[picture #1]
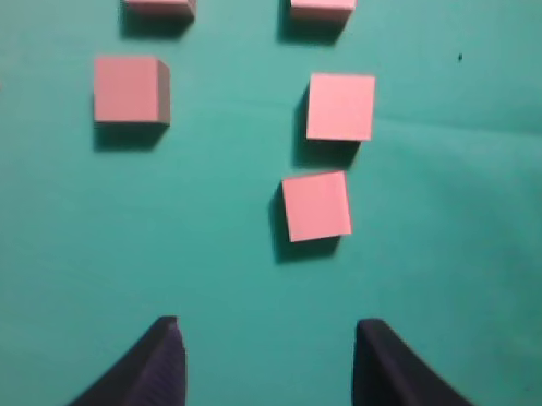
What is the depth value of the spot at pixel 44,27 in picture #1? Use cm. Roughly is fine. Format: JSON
{"estimate_cm": 28}
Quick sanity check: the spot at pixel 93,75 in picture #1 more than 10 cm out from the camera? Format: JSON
{"estimate": true}
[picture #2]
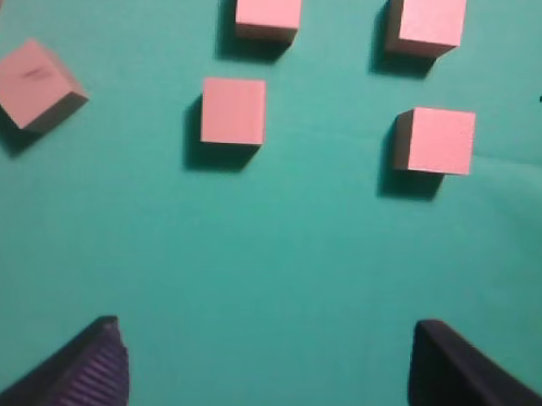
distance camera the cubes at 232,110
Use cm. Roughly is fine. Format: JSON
{"estimate_cm": 25}
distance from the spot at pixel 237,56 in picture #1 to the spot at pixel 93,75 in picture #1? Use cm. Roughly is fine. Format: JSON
{"estimate_cm": 7}
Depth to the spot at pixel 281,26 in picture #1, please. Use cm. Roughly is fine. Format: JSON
{"estimate_cm": 27}
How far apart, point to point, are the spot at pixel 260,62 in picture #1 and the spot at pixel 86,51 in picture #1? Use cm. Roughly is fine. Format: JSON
{"estimate_cm": 9}
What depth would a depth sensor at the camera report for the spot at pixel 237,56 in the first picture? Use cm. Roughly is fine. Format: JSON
{"estimate_cm": 27}
